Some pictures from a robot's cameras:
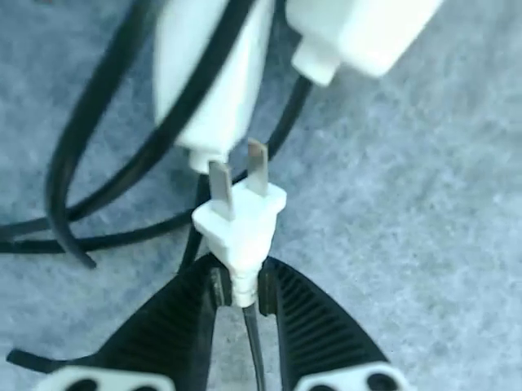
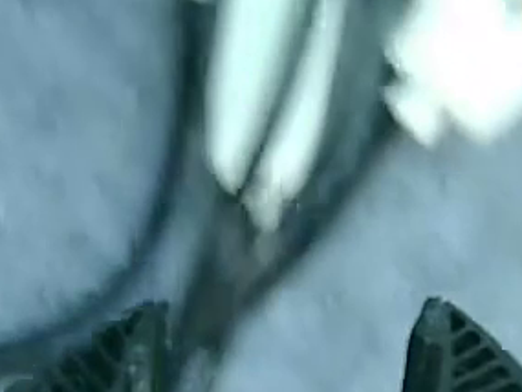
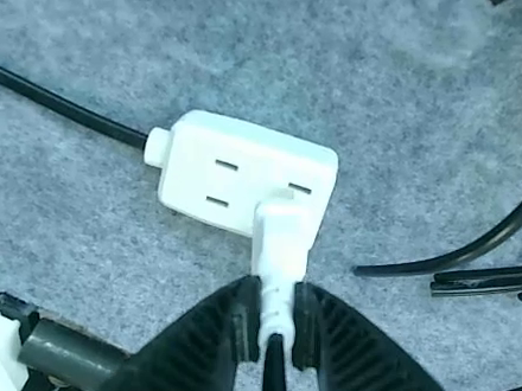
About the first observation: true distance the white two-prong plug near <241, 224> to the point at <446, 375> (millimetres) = 113
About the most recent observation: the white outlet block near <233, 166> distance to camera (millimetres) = 155
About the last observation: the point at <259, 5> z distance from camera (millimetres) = 154
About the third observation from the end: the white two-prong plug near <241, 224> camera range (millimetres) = 102
